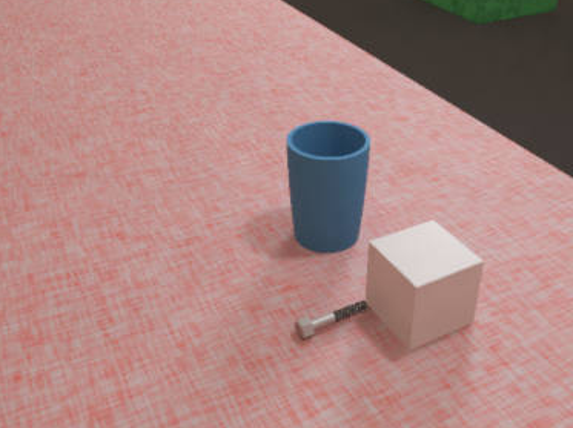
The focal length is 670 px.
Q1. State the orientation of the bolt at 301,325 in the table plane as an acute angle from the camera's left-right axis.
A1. About 26°

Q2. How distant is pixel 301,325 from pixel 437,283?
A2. About 9.0 cm

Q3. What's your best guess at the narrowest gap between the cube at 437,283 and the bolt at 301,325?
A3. About 0.6 cm

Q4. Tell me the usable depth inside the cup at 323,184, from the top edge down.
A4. About 7.8 cm

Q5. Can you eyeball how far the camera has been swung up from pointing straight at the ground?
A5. About 56°

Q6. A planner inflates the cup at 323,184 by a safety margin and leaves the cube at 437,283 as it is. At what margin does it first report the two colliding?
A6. About 5.4 cm

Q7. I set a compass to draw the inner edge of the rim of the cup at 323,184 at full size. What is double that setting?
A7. About 5.4 cm

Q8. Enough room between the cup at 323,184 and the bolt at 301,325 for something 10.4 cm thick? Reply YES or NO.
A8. NO

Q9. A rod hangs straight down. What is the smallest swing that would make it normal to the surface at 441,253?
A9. About 0°

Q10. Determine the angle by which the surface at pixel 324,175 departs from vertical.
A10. About 2°

